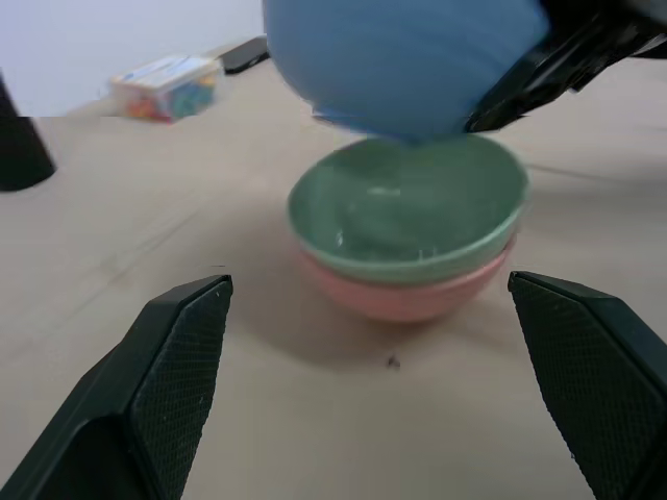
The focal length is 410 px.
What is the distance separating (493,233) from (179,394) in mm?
157

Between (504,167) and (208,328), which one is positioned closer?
(208,328)

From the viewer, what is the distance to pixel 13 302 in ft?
0.99

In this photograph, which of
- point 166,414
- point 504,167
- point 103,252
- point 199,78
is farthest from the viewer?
point 199,78

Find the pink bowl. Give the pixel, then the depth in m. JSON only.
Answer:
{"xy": [401, 298], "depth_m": 0.201}

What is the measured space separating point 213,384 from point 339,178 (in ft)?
0.67

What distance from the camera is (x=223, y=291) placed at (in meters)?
0.09

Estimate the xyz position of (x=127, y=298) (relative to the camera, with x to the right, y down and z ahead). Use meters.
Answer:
(-0.148, 0.034, 0.293)

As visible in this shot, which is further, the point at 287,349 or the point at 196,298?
the point at 287,349

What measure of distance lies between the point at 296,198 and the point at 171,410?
0.18 m

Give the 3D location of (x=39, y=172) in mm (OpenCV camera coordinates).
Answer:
(-322, -87, 444)

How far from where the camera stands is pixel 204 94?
1.854 ft

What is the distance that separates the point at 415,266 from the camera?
185mm

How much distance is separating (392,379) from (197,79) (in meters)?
0.49

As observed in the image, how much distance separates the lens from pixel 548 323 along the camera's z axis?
8.4 centimetres

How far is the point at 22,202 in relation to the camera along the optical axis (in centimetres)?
41.7

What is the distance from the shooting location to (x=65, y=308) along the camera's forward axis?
29.1 cm

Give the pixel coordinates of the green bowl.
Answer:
[405, 207]

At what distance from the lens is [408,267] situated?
18.5cm
